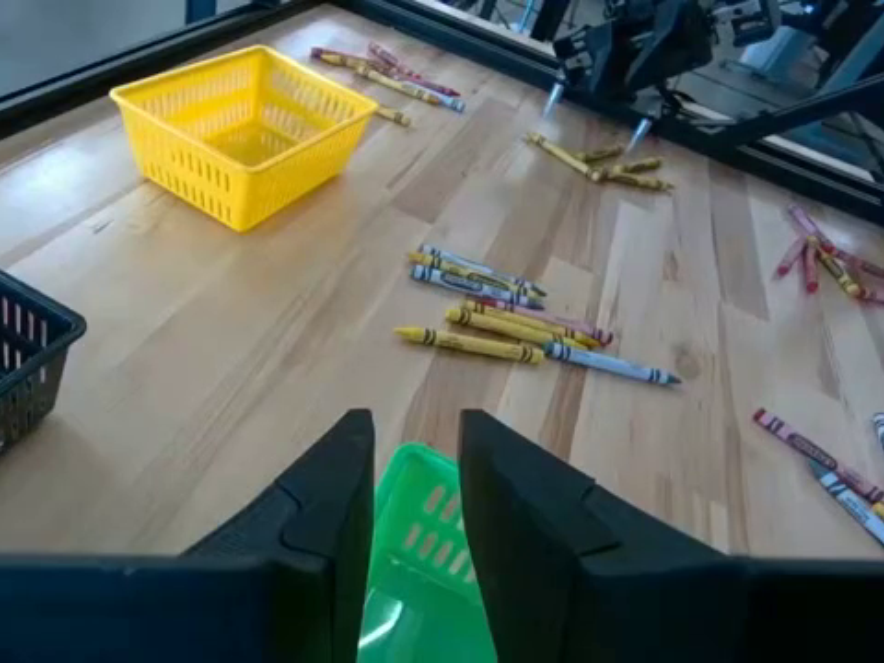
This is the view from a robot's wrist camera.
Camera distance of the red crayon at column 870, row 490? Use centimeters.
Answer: 34.5 centimeters from the camera.
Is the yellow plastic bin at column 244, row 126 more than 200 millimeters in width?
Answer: No
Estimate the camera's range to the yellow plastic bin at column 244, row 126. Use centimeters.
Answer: I'd say 46.9 centimeters.
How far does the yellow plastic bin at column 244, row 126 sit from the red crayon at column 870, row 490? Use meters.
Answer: Roughly 0.484 meters.
